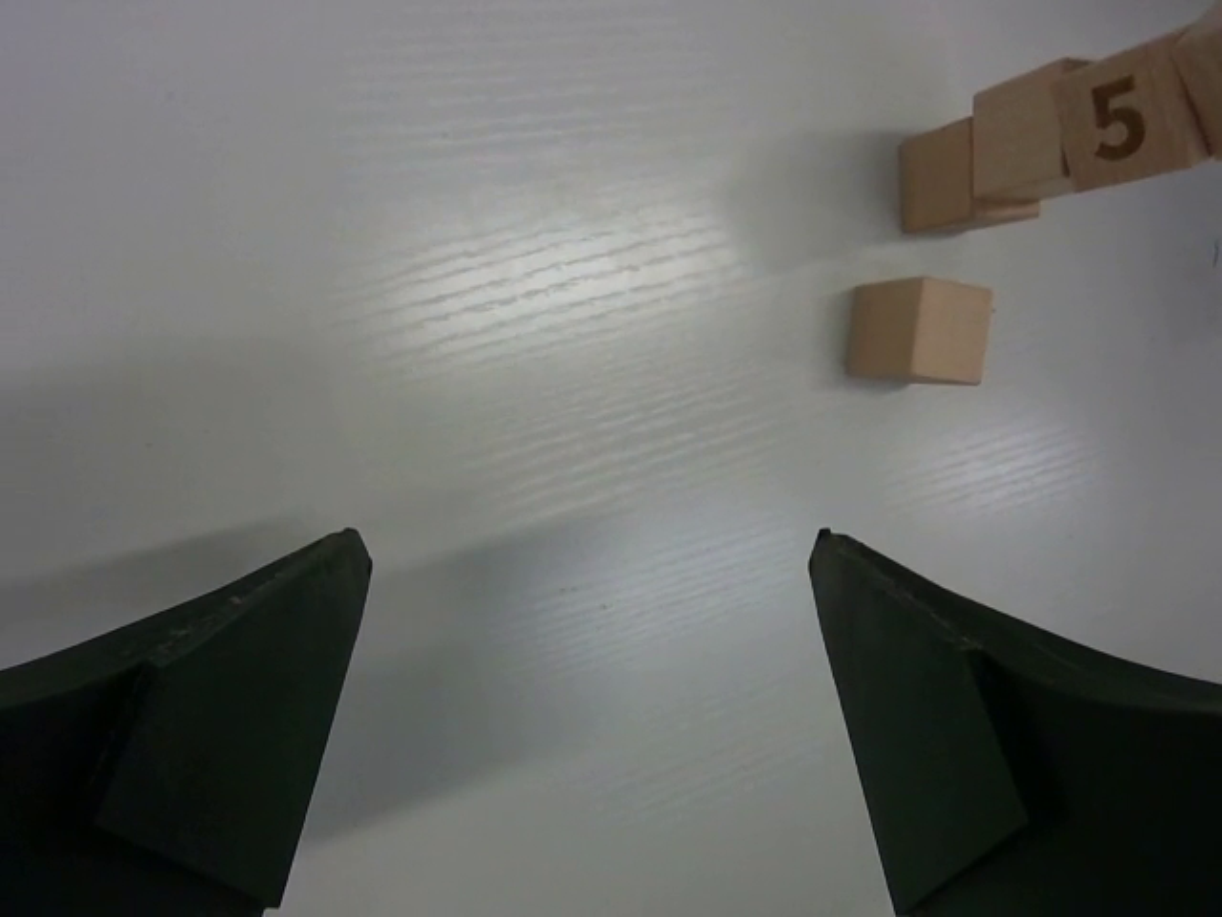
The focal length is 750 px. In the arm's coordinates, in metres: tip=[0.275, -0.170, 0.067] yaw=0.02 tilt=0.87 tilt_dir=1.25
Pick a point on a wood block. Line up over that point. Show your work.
Wood block: at (1131, 128)
Going straight down, the gripper lands at: (508, 513)
Gap right in the picture: about 0.134 m
Gap up in the picture: about 0.094 m
Picture right, in the arm's axes = (cos(yaw), sin(yaw)) = (cos(0.02), sin(0.02)) = (1.000, 0.020)
Picture up, in the arm's axes = (-sin(yaw), cos(yaw)) = (-0.020, 1.000)
Move = gap right * picture right + gap up * picture up = 0.134 * (1.000, 0.020) + 0.094 * (-0.020, 1.000) = (0.132, 0.097) m
Target = tip + move = (0.275, -0.170) + (0.132, 0.097) = (0.407, -0.073) m
Length of the move = sqrt(0.132^2 + 0.097^2) = 0.164 m
Lined up before moving (within 0.02 m)? 0.164 >= 0.02, so no
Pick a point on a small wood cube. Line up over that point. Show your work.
Small wood cube: at (919, 325)
Going straight down, the gripper lands at: (508, 513)
Gap right in the picture: about 0.117 m
Gap up in the picture: about 0.053 m
Picture right, in the arm's axes = (cos(yaw), sin(yaw)) = (cos(0.02), sin(0.02)) = (1.000, 0.020)
Picture up, in the arm's axes = (-sin(yaw), cos(yaw)) = (-0.020, 1.000)
Move = gap right * picture right + gap up * picture up = 0.117 * (1.000, 0.020) + 0.053 * (-0.020, 1.000) = (0.116, 0.055) m
Target = tip + move = (0.275, -0.170) + (0.116, 0.055) = (0.391, -0.115) m
Length of the move = sqrt(0.116^2 + 0.055^2) = 0.128 m
Lined up before moving (within 0.02 m)? 0.128 >= 0.02, so no
